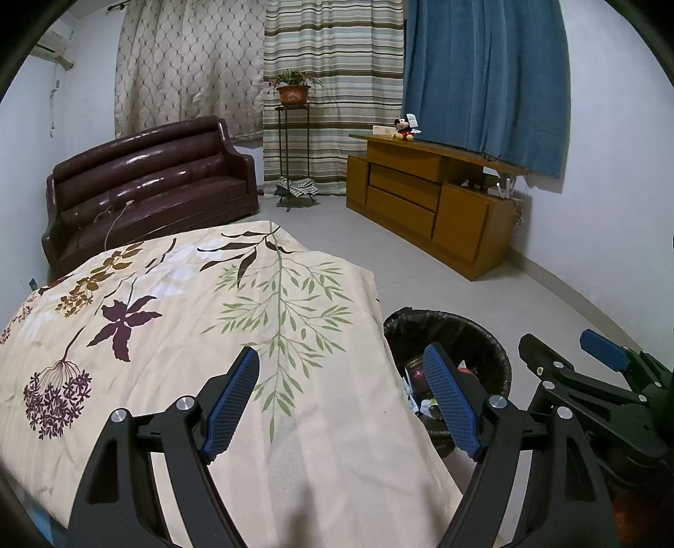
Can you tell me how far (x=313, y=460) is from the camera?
0.159 metres

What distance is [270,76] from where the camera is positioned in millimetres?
1888

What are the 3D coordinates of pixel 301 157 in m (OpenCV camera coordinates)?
(-0.367, -1.184, 2.216)

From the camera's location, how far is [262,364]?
233 mm

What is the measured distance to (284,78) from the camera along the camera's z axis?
1.599 m

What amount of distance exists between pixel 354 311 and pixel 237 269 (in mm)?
185

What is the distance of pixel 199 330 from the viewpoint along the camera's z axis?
0.854ft

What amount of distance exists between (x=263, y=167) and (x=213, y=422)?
9.215 feet

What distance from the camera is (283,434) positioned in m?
0.175

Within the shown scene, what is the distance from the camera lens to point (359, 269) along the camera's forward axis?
38.5 centimetres

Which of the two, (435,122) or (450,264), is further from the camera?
(435,122)

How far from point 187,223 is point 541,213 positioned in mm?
2479

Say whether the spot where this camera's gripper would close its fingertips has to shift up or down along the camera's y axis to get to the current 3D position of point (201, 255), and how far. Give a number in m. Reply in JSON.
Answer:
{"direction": "up", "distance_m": 0.086}

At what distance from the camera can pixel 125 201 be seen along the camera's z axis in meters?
1.487

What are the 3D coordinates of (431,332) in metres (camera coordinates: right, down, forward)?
(0.166, 0.090, 0.452)

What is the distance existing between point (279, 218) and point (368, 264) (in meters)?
0.980

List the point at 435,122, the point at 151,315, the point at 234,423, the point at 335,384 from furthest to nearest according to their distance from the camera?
the point at 435,122 → the point at 151,315 → the point at 335,384 → the point at 234,423

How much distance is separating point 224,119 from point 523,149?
102.40 inches

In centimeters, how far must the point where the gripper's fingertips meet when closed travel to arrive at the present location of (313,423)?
9.7

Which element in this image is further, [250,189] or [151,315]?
[250,189]

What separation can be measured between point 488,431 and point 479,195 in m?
1.363

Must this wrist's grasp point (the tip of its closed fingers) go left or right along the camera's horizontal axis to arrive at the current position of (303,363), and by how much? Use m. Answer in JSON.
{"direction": "left", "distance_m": 0.035}

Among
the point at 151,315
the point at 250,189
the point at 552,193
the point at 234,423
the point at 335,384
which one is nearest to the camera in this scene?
the point at 234,423

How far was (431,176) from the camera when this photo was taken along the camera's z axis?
1.332m

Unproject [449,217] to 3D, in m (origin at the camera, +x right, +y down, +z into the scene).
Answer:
(0.620, -0.378, 1.359)

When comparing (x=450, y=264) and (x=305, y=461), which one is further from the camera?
(x=450, y=264)

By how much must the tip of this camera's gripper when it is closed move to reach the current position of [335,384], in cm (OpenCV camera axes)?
(-0.5, 5.4, 8.5)
